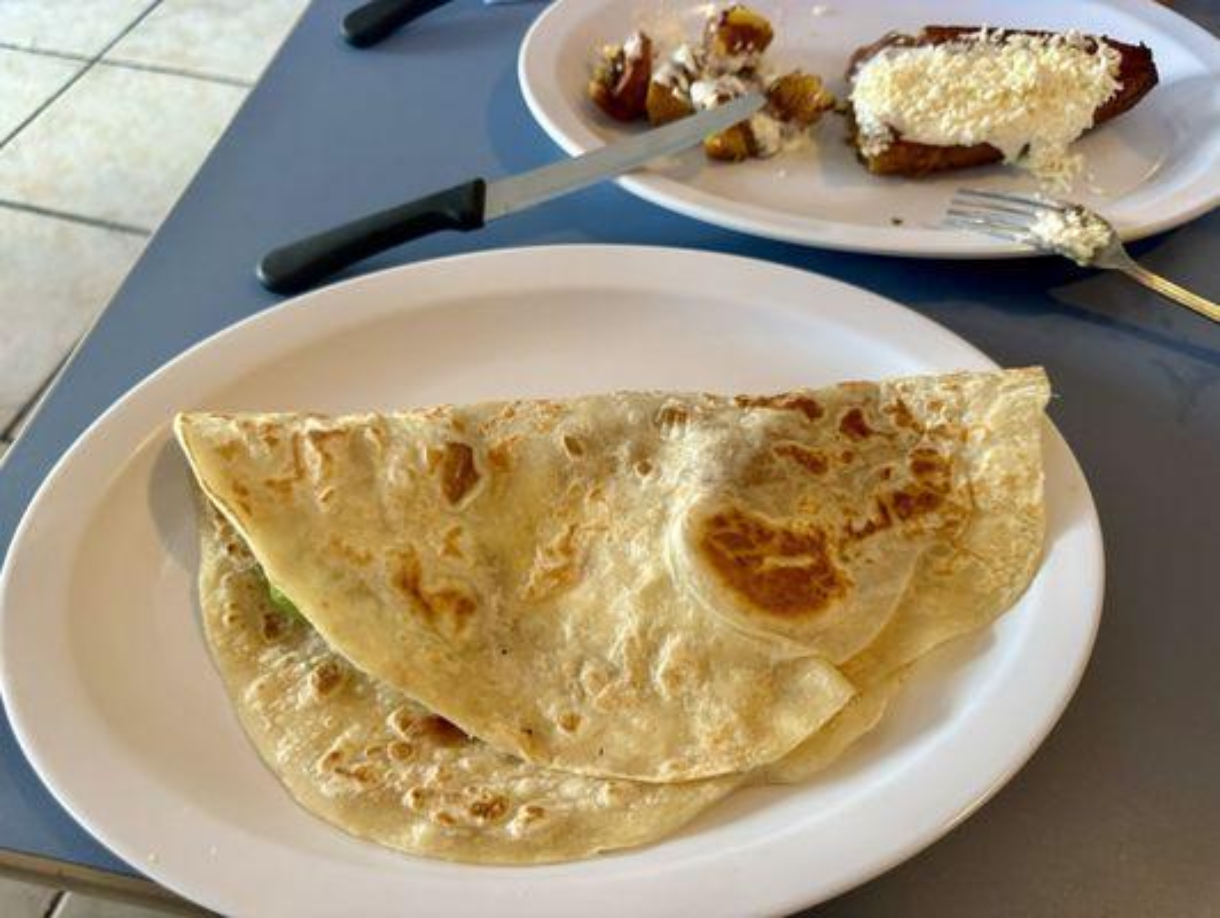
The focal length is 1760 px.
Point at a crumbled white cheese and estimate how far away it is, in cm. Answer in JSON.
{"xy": [989, 97], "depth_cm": 68.8}
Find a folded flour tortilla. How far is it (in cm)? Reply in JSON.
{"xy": [638, 556], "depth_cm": 54.2}
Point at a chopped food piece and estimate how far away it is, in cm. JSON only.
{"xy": [622, 79], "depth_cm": 71.6}
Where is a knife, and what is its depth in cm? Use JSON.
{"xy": [487, 198], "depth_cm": 66.2}
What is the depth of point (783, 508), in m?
0.55
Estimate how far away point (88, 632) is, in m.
0.53
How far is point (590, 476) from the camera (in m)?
0.56
